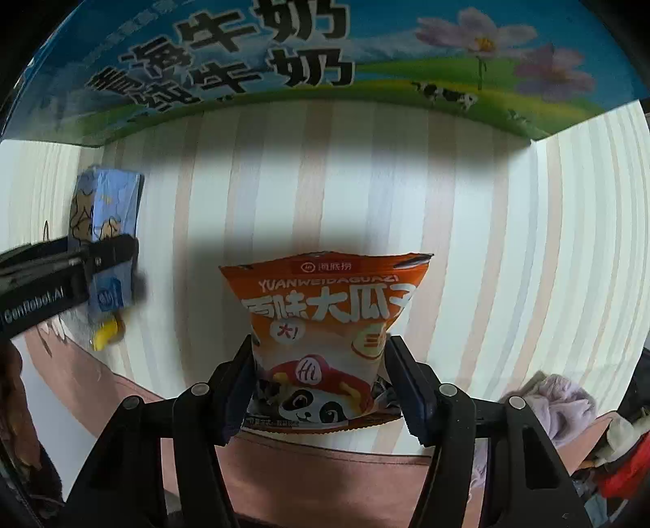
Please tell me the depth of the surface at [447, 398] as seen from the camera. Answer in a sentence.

It's about 64mm away.

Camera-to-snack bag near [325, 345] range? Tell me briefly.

Approximately 79mm.

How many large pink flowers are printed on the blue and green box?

Two

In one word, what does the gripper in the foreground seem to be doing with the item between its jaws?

Grasping

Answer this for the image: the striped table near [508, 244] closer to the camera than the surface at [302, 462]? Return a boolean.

True

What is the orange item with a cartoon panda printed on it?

It is a packaged bag of snacks.

